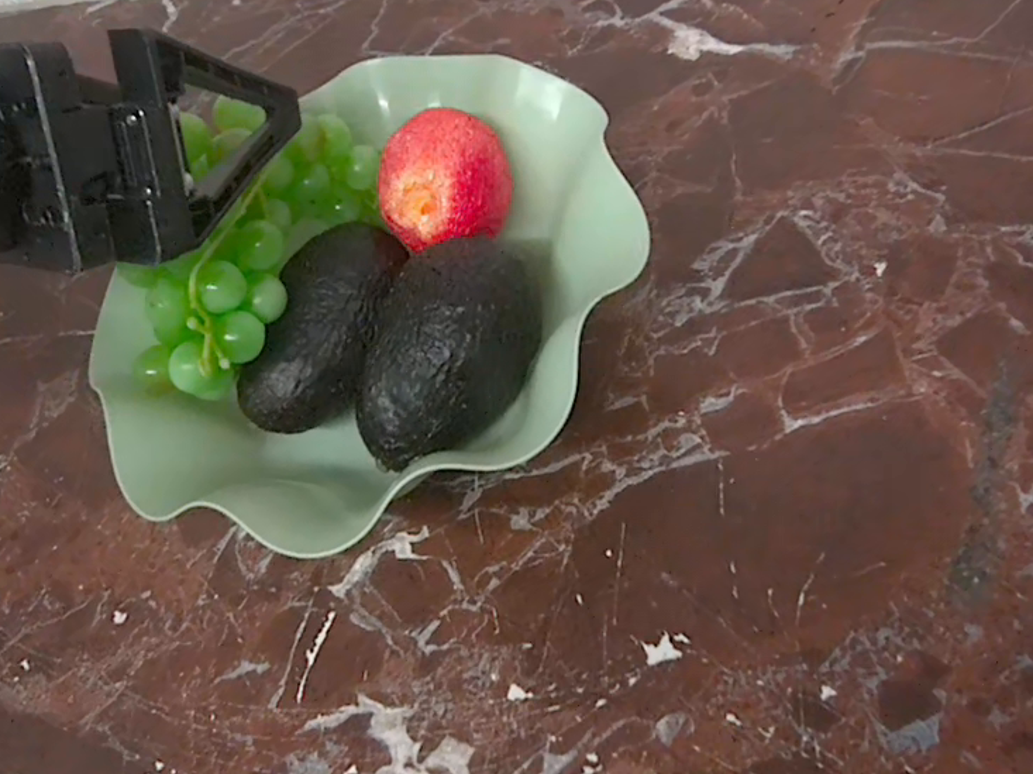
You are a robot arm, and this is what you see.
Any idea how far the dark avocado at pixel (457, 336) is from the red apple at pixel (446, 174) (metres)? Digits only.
0.069
